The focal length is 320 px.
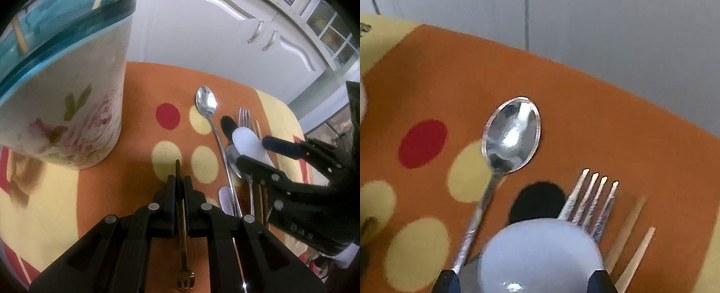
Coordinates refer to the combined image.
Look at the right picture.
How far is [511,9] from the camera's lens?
1.790 feet

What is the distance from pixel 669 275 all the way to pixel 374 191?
16.4 centimetres

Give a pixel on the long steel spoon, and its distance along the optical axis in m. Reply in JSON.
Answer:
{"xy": [511, 135], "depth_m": 0.166}

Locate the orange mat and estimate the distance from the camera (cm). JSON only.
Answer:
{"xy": [644, 143], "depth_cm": 18.3}

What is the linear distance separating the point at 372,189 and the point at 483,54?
125mm

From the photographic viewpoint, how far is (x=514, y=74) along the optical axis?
21.4 centimetres

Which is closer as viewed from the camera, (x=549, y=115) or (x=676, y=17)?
(x=549, y=115)

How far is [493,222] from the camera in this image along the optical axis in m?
0.151

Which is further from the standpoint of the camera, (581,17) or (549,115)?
(581,17)

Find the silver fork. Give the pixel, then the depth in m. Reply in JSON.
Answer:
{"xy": [593, 197], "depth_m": 0.159}

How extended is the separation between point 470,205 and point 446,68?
0.111 meters

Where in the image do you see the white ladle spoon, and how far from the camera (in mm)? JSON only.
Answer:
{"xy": [547, 281], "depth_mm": 113}

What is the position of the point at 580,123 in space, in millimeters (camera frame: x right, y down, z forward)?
(24, -14, 190)

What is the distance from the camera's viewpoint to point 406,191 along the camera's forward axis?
0.160 m

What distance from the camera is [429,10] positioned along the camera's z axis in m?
0.645

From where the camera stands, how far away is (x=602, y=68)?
1.804 ft

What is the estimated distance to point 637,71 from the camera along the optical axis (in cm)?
51.1

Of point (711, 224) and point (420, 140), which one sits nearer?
point (711, 224)

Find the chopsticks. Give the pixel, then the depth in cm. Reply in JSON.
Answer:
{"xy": [637, 256], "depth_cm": 14.1}

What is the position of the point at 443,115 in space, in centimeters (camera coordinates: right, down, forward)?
(-5.9, -2.1, 19.2)

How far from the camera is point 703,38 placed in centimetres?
39.6

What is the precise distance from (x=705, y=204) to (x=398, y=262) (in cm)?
16.8
